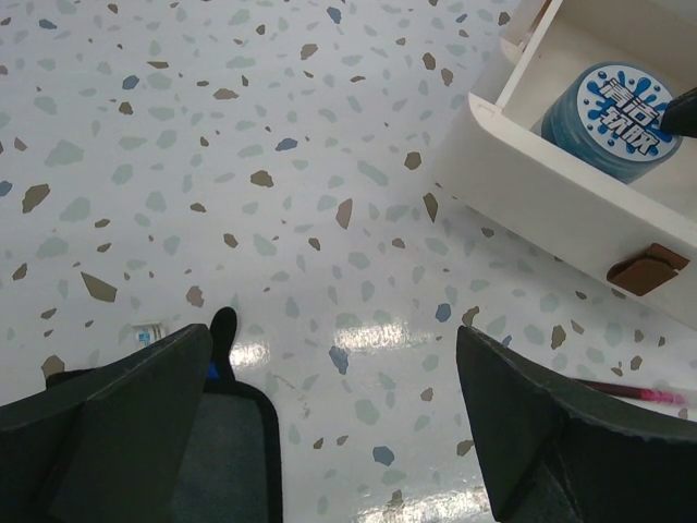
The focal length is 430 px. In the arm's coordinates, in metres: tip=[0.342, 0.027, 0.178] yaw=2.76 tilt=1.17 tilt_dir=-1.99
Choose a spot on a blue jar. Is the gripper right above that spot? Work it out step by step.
Blue jar: pixel (606, 119)
Spot straight below the gripper: (320, 373)
Error right in the image: about 0.141 m
Error up in the image: about 0.118 m
Image right, in the arm's axes = (cos(yaw), sin(yaw)) = (cos(2.76), sin(2.76)) = (-0.928, 0.372)
Image up, in the arm's axes = (-sin(yaw), cos(yaw)) = (-0.372, -0.928)
Move = error right * image right + error up * image up = 0.141 * (-0.928, 0.372) + 0.118 * (-0.372, -0.928) = (-0.175, -0.057) m
Target = tip + move = (0.342, 0.027) + (-0.175, -0.057) = (0.167, -0.030) m
Length of the move = sqrt((-0.175)^2 + (-0.057)^2) = 0.184 m
Lined up (within 0.02 m)? 0.184 >= 0.02, so no
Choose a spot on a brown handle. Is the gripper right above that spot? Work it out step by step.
Brown handle: pixel (643, 272)
Spot straight below the gripper: (320, 373)
Error right in the image: about 0.171 m
Error up in the image: about 0.046 m
Image right, in the arm's axes = (cos(yaw), sin(yaw)) = (cos(2.76), sin(2.76)) = (-0.928, 0.372)
Image up, in the arm's axes = (-sin(yaw), cos(yaw)) = (-0.372, -0.928)
Move = error right * image right + error up * image up = 0.171 * (-0.928, 0.372) + 0.046 * (-0.372, -0.928) = (-0.176, 0.021) m
Target = tip + move = (0.342, 0.027) + (-0.176, 0.021) = (0.166, 0.048) m
Length of the move = sqrt((-0.176)^2 + 0.021^2) = 0.177 m
Lined up (within 0.02 m)? 0.177 >= 0.02, so no
